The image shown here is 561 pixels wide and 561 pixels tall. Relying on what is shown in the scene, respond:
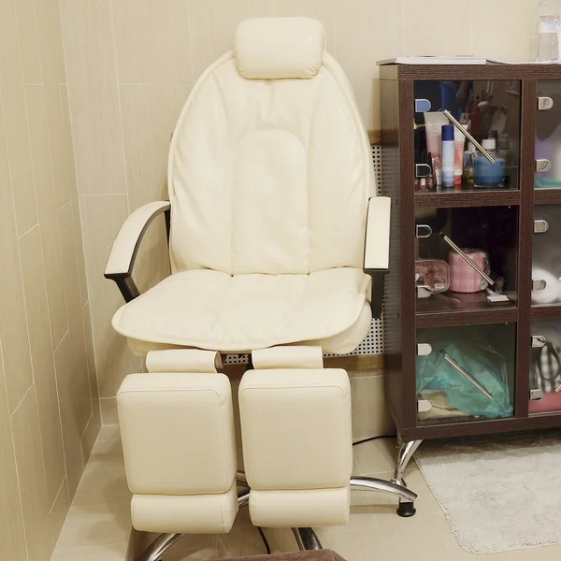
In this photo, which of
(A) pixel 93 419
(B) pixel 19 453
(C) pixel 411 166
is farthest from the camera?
(A) pixel 93 419

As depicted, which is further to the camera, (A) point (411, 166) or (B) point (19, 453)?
(A) point (411, 166)

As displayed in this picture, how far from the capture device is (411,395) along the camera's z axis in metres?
2.07

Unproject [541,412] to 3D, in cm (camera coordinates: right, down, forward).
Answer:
(75, 38, 214)

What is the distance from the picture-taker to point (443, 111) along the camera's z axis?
79.0 inches

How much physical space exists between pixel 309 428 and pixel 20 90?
100 cm

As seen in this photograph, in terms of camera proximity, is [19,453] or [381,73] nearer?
[19,453]

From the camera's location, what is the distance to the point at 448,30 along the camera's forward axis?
222cm

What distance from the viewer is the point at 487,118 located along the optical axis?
2031mm

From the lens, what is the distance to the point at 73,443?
201cm

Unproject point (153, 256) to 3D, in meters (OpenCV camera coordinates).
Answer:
(-0.40, -0.07, 2.31)

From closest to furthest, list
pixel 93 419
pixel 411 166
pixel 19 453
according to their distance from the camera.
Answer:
pixel 19 453 < pixel 411 166 < pixel 93 419

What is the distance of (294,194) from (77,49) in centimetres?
78

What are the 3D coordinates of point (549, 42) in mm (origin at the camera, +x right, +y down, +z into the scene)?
(778, -689, 2143)

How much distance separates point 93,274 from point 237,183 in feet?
1.97

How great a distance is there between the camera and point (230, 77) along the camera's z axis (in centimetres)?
200

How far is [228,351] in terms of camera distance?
62.1 inches

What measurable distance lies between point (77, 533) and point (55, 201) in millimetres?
850

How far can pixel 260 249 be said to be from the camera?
1.99 m

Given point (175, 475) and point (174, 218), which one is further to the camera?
point (174, 218)

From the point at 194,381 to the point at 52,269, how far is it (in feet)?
1.97

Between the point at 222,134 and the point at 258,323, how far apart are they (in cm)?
65

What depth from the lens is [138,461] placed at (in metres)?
1.57
